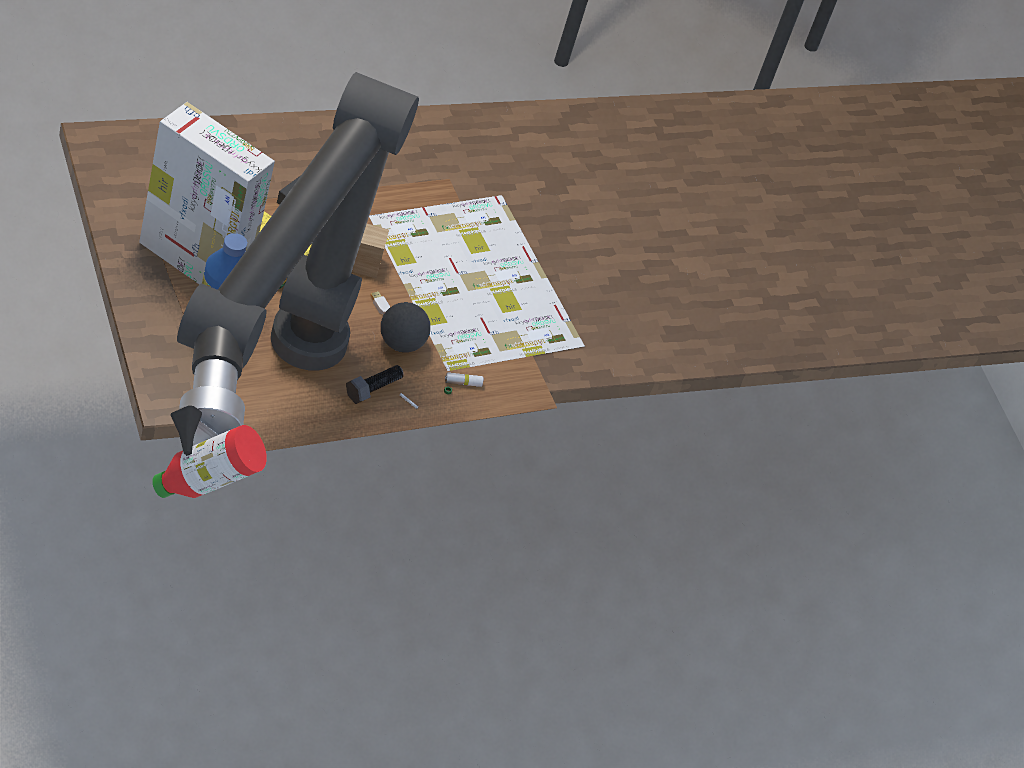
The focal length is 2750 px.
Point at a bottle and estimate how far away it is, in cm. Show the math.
Position in the image: (213, 464)
Edge pixels: (154, 488), (262, 443)
Apparent size = √((262 - 154)² + (488 - 443)²) = 117 px
True size ≈ 14.6 cm
Distance = focal length × true size / apparent size = 2750 × 14.6 / 117 = 343.2 cm
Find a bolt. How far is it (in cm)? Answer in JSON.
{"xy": [372, 383], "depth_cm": 364.8}
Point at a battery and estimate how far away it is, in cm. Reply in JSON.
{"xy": [464, 379], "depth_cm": 370.2}
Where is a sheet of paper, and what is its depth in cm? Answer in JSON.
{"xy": [476, 282], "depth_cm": 384.4}
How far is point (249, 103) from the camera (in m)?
4.985
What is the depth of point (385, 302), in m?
3.768
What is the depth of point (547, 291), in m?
3.863
